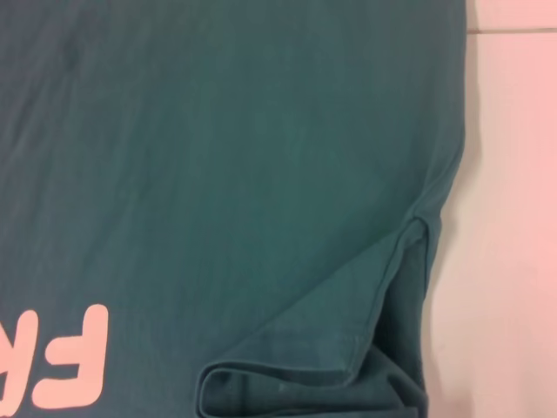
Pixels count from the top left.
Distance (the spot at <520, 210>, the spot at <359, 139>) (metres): 0.09
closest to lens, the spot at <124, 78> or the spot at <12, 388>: spot at <12, 388>
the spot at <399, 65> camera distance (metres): 0.30
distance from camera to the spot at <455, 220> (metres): 0.26
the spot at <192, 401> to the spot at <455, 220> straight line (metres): 0.15
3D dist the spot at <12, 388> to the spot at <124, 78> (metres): 0.18
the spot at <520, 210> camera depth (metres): 0.26
